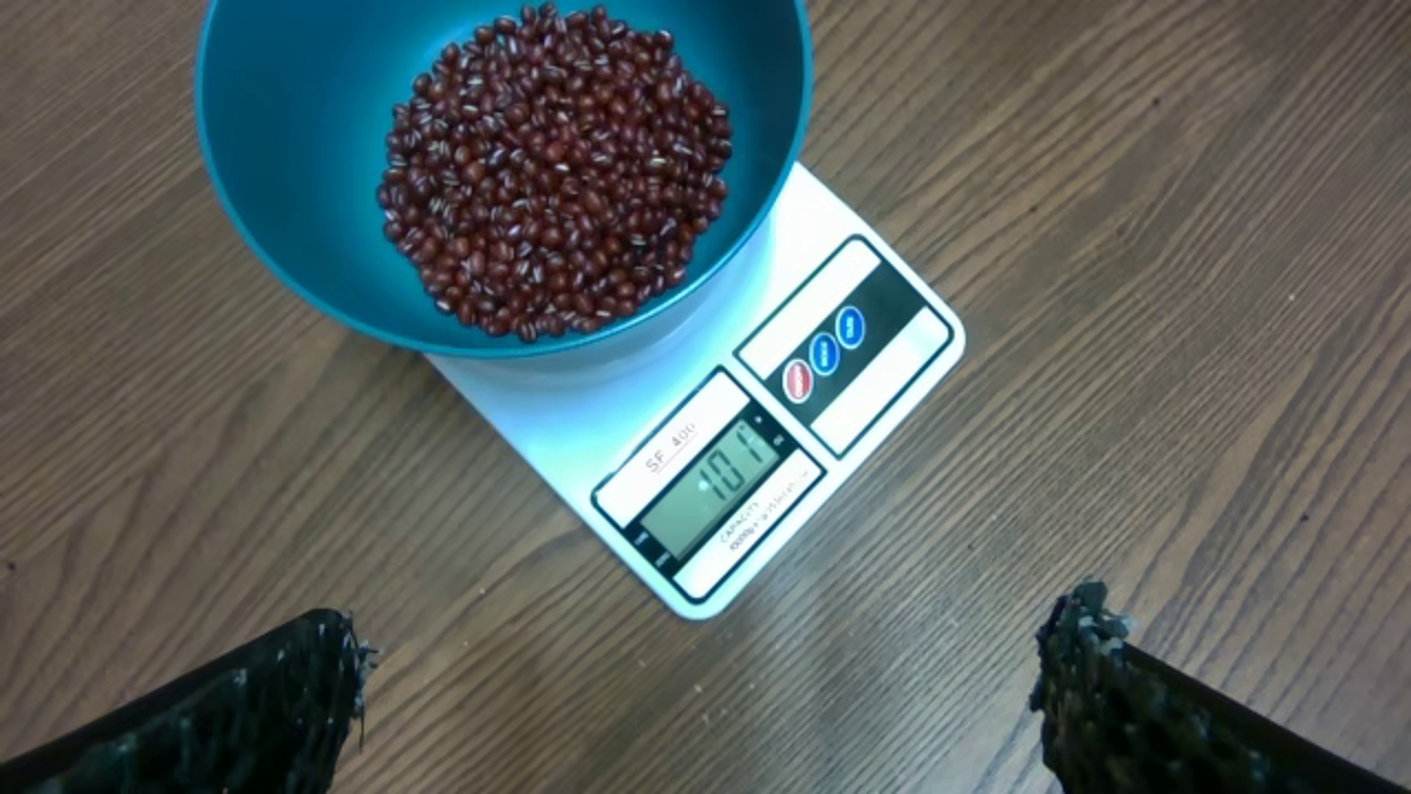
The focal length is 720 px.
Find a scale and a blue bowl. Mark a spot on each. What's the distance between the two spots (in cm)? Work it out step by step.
Scale: at (702, 422), depth ~ 25.9 cm
Blue bowl: at (311, 65), depth ~ 22.8 cm
Difference in the image plane ~ 17.1 cm
Depth difference = 25.9 - 22.8 = 3.1 cm
Total distance = sqrt(difference in the image plane**2 + depth difference**2) = sqrt(17.1**2 + 3.1**2) = 17.4 cm
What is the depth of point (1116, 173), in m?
0.30
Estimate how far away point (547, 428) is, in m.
0.26
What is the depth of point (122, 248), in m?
0.29
